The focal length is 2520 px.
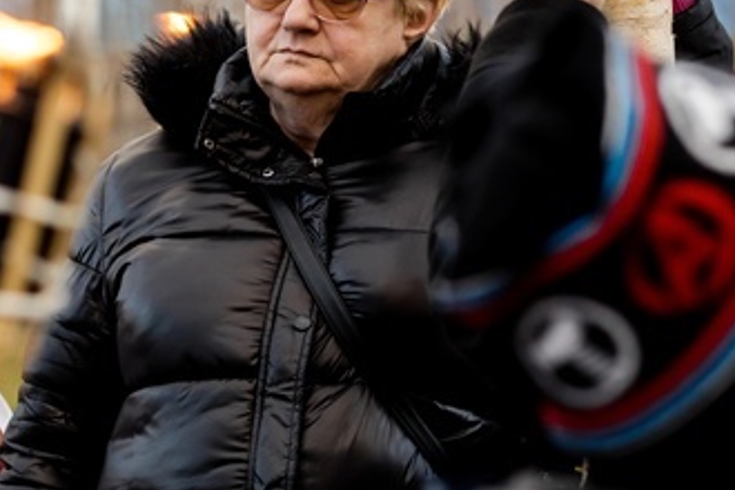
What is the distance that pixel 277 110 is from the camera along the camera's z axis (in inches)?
161

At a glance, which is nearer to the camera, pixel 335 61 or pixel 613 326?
pixel 613 326

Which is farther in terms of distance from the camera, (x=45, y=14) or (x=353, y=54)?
(x=353, y=54)

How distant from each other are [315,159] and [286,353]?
36 centimetres

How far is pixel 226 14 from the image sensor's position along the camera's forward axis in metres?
4.36

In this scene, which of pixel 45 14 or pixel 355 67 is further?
pixel 355 67

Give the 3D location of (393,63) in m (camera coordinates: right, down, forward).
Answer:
(0.04, -0.30, 4.13)

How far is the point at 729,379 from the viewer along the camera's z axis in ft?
5.79

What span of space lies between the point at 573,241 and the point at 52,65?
1.25ft

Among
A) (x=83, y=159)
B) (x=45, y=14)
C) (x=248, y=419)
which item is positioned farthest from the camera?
(x=248, y=419)

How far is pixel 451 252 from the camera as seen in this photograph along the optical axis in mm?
1903

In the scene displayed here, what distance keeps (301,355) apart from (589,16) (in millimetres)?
1985

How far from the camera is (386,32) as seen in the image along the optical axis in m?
4.12

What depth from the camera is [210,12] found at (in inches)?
179

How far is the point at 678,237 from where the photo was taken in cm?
174

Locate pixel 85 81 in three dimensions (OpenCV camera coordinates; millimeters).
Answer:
(-194, -113, 1734)

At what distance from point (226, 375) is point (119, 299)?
0.26 meters

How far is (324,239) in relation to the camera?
3.91 metres

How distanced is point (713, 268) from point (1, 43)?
0.51 metres

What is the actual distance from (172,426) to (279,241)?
332mm

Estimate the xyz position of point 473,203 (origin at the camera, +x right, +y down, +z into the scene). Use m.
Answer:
(0.08, -0.03, 1.84)

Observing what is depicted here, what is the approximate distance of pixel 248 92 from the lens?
4106 mm

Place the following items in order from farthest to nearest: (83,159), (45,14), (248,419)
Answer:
(248,419)
(45,14)
(83,159)
